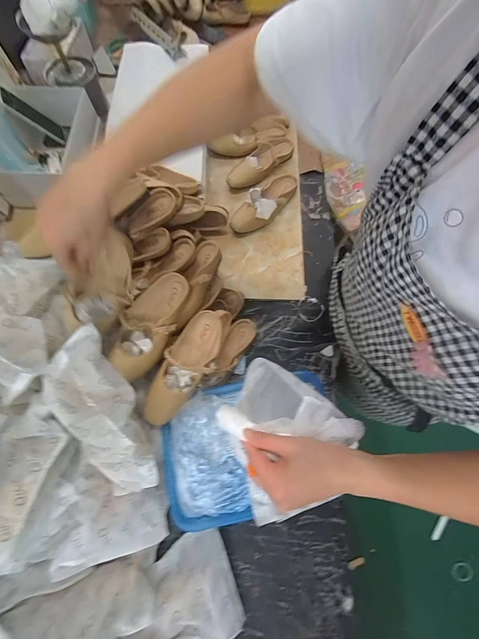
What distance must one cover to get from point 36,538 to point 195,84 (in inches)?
25.28

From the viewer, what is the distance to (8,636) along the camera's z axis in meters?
0.399

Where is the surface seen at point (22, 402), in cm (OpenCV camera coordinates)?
(-32.1, 12.3, 42.7)

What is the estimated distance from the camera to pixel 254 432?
0.333m

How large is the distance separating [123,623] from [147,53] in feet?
4.348

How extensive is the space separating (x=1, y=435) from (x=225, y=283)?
50.3cm

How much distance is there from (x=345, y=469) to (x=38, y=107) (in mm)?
1109

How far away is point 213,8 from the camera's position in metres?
1.049

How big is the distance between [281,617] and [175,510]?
278 millimetres

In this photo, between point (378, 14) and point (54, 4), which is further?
point (54, 4)

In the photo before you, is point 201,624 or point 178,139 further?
point 201,624

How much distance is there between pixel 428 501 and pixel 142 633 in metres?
0.517

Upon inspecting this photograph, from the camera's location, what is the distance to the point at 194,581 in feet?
1.632

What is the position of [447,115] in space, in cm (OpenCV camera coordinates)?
(13.9, -13.6, 18.9)

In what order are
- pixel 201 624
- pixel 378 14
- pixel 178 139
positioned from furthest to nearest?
pixel 201 624, pixel 178 139, pixel 378 14

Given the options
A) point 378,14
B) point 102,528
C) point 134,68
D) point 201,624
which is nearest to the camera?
point 378,14

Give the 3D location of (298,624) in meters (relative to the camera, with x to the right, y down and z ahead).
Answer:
(0.108, 0.559, 0.515)

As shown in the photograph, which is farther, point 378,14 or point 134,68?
point 134,68

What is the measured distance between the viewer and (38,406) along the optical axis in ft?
1.428

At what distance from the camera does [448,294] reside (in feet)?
0.755

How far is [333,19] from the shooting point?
0.226m

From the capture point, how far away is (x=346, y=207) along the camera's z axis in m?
1.057

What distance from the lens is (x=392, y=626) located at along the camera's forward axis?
1120mm
